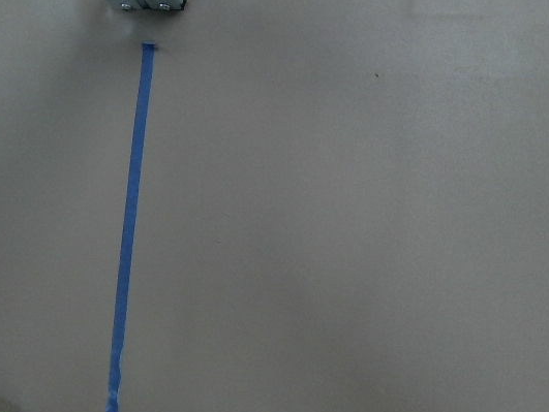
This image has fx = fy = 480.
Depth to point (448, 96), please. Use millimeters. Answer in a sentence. The image puts point (448, 96) at a depth of 357 millimetres.
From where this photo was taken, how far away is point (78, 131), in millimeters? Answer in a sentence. The camera sees point (78, 131) at a depth of 394 millimetres.
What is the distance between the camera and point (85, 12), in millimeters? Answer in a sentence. Point (85, 12) lies at roughly 401 millimetres from the camera.
